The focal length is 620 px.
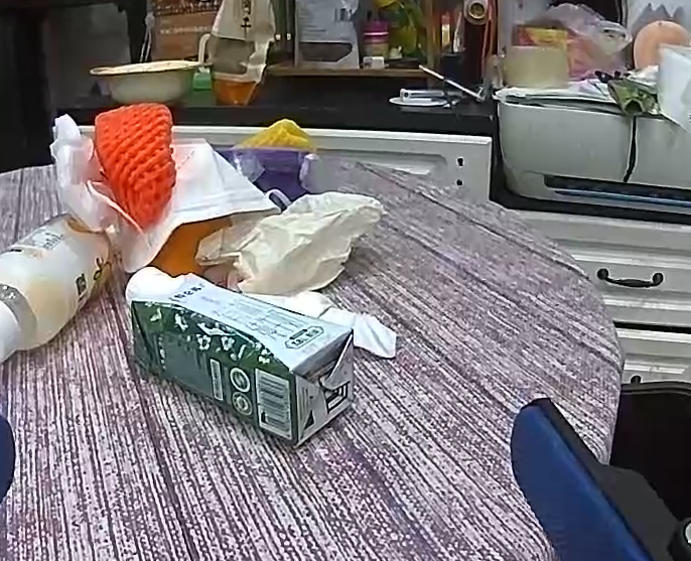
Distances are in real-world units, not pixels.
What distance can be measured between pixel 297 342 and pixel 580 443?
0.18 meters

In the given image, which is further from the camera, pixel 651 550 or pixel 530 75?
pixel 530 75

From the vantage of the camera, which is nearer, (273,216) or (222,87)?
(273,216)

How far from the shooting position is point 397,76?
40.43 inches

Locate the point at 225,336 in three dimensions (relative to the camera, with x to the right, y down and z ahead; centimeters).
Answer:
(-5.5, 2.6, 27.9)

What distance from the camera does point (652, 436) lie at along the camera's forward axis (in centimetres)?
60.2

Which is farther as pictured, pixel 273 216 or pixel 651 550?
pixel 273 216

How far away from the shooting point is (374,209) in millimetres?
436

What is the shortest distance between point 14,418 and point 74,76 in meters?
1.43

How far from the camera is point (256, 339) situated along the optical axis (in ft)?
0.89

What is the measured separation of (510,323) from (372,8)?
890mm

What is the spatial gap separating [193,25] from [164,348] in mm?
1054

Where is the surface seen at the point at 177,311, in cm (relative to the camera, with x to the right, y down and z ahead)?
(-8.2, 1.6, 29.8)

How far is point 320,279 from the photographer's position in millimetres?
422

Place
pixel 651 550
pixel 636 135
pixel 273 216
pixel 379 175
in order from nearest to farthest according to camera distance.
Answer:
pixel 651 550, pixel 273 216, pixel 379 175, pixel 636 135

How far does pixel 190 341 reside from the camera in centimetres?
28.9

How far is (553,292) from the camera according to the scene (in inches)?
16.76

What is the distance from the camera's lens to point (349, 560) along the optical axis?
217mm

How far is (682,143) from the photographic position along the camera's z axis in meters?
0.76

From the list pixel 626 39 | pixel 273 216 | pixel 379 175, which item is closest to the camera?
pixel 273 216

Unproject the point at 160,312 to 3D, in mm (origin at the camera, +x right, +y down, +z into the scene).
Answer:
(-92, 17, 301)

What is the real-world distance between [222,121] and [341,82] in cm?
25.8

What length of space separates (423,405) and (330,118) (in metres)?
0.69
